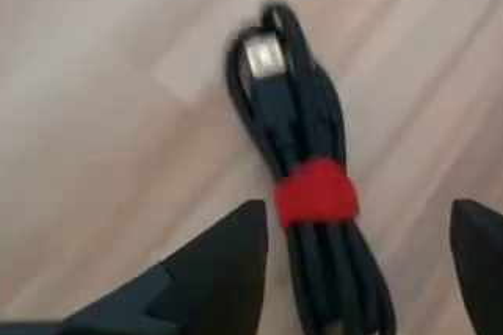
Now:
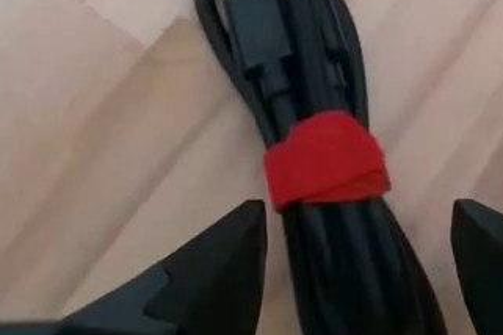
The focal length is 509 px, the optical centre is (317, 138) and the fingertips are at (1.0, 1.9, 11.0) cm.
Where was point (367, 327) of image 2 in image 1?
[343, 307]
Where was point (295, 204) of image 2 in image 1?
[295, 223]
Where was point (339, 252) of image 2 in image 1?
[325, 257]
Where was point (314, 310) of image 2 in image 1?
[305, 292]
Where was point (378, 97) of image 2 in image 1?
[354, 149]
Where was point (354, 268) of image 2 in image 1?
[336, 268]
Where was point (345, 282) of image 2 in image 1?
[326, 273]
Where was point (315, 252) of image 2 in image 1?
[309, 257]
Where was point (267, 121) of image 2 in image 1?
[277, 163]
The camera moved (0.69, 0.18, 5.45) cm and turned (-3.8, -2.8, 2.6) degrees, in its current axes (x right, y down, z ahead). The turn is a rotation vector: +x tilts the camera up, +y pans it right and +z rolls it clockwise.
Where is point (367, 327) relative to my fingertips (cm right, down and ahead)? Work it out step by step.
Same point in image 1: (343, 307)
Lens distortion: small
Without the rotation = (343, 307) rotated by (3.8, 2.8, -2.6) degrees = (374, 269)
Shift in y = 269 − 327 = -58 px
Pixels from centre = 269 − 138 = 131 px
Depth = (focal length × move down − pixels from centre × move ahead) ÷ shift = (509 × 0.18 − 131 × 5.45) ÷ (-58) = (91.62 − 713.95) ÷ (-58) = -622.33 ÷ (-58) = 10.7 cm
Right of the camera = (x − centre x) × depth ÷ focal length = (367 − 317) × 10.7 ÷ 509 = 1.1 cm
Down from the camera = (y − centre y) × depth ÷ focal length = (327 − 138) × 10.7 ÷ 509 = 4.0 cm
From the fingertips = (right, down, depth) − fingertips = (1.1, 4.0, 10.7) − (1.0, 1.9, 11.0) = (0.1, 2.1, -0.3) cm
If I closed now, would that point be between the fingertips? no
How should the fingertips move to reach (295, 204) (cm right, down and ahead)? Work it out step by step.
Same point in image 1: (295, 223)
Lens distortion: small
Without the rotation = (295, 223) rotated by (3.8, 2.8, -2.6) degrees = (323, 189)
Shift in x = 323 − 295 = 28 px
Pixels from centre = 323 − 317 = 6 px
Depth = (focal length × move right − pixels from centre × move ahead) ÷ shift = (509 × 0.69 − 6 × 5.45) ÷ 28 = (351.21 − 32.7) ÷ 28 = 318.51 ÷ 28 = 11.4 cm
Right of the camera = (x − centre x) × depth ÷ focal length = (295 − 317) × 11.4 ÷ 509 = -0.5 cm
Down from the camera = (y − centre y) × depth ÷ focal length = (204 − 138) × 11.4 ÷ 509 = 1.5 cm
From the fingertips = (right, down, depth) − fingertips = (-0.5, 1.5, 11.4) − (1.0, 1.9, 11.0) = (-1.5, -0.4, 0.4) cm
If I closed now, would that point be between the fingertips? maybe
